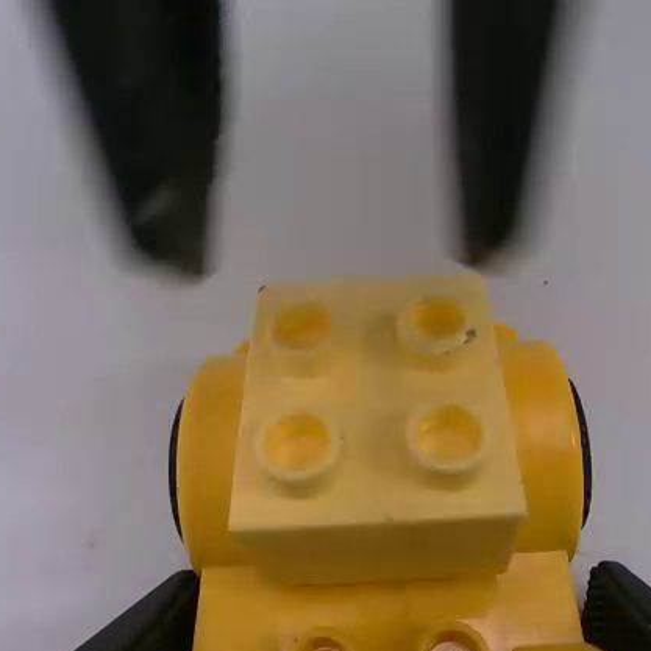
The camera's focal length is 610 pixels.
Query: how much distance between gripper fingers and the pale yellow four-stud brick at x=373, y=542
Roughly is fine.
Result: It's 0.03 meters.
